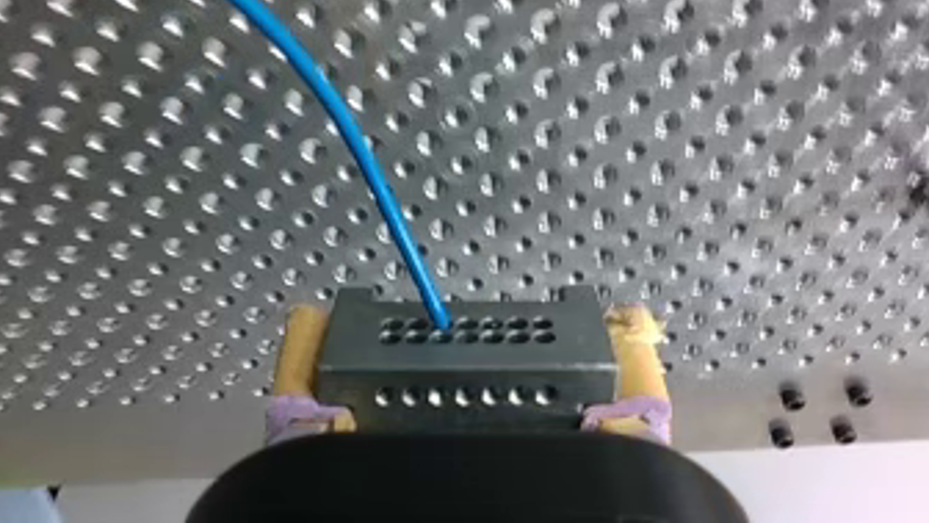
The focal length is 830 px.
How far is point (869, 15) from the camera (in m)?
0.25
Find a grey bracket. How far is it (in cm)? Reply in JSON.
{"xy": [510, 372], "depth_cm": 10.8}
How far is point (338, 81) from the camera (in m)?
0.26
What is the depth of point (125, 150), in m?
0.28
